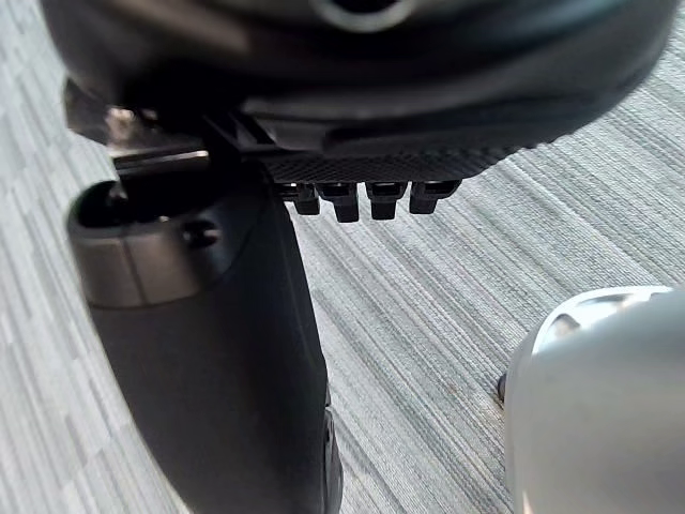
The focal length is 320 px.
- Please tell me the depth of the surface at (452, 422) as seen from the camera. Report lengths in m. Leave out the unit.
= 0.501
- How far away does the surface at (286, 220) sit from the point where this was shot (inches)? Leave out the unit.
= 2.6
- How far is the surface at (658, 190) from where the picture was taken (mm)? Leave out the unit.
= 454
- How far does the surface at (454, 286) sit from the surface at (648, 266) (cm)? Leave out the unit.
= 26.0
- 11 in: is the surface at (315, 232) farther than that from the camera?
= Yes
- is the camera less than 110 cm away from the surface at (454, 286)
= Yes
